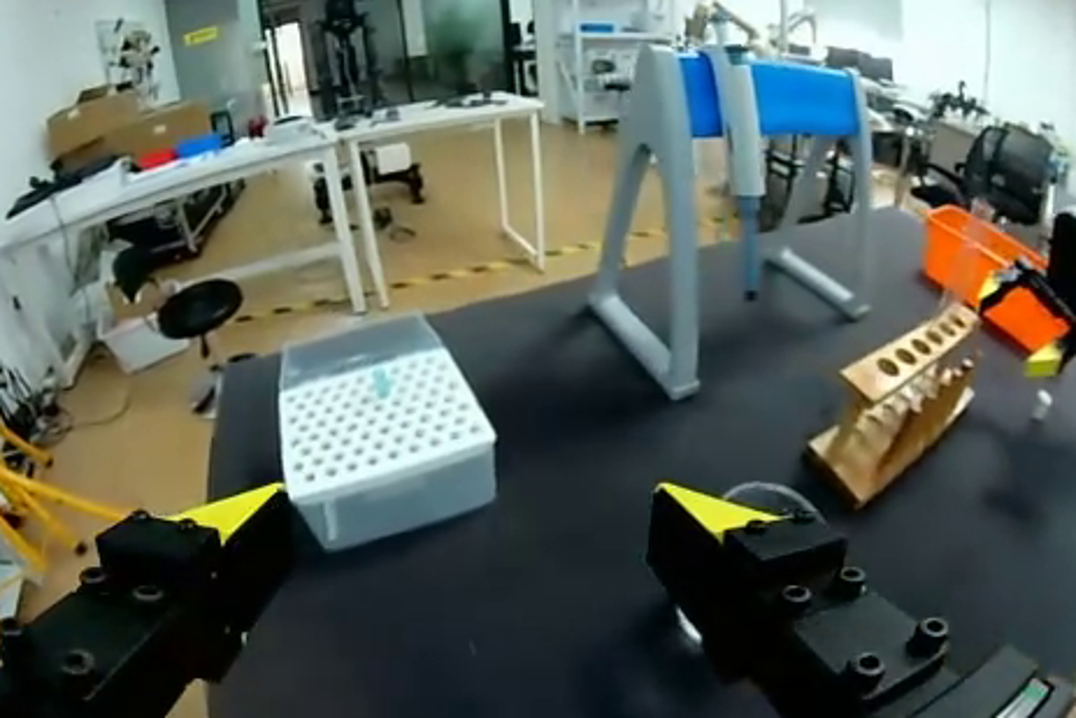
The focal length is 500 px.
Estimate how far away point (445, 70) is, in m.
5.397
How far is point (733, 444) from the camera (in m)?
0.335
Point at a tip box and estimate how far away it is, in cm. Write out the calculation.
Pixel: (379, 431)
Endpoints: (279, 459), (478, 401)
Size in pixels = √((478 − 279)² + (459 − 401)²) = 207 px
Real size ≈ 13.3 cm
Distance = focal length × real size ÷ size in pixels = 500 × 13.3 ÷ 207 = 32.1 cm
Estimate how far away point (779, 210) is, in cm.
221.8
